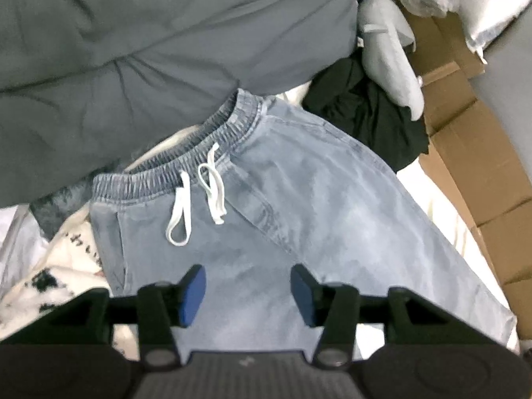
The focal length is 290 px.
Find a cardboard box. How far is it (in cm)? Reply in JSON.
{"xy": [472, 161], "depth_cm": 68.5}
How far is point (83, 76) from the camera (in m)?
0.282
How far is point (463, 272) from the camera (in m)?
0.537
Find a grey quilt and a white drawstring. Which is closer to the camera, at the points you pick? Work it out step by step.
Grey quilt: at (81, 42), depth ≈ 23.3 cm
White drawstring: at (215, 190), depth ≈ 44.3 cm
Depths: 23.3 < 44.3
Closer: grey quilt
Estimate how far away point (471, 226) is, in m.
0.611
